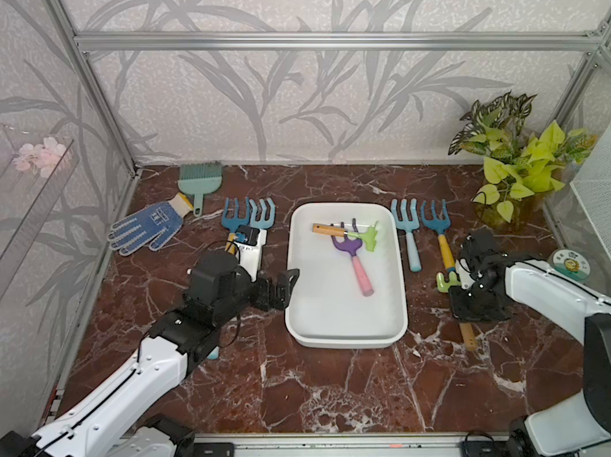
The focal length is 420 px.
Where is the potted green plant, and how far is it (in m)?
(521, 166), 0.908 m
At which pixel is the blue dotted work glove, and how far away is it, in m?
(155, 222), 1.097 m
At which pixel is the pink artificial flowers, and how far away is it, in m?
(42, 157), 0.782 m
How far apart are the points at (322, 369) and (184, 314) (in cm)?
35.5
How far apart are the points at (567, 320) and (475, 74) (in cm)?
70.4
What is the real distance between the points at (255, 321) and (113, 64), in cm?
69.7
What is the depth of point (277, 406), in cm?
81.9
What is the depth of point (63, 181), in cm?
75.1
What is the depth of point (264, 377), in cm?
85.3
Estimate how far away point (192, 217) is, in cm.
111.4
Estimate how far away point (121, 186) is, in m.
1.236
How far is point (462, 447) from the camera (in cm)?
76.4
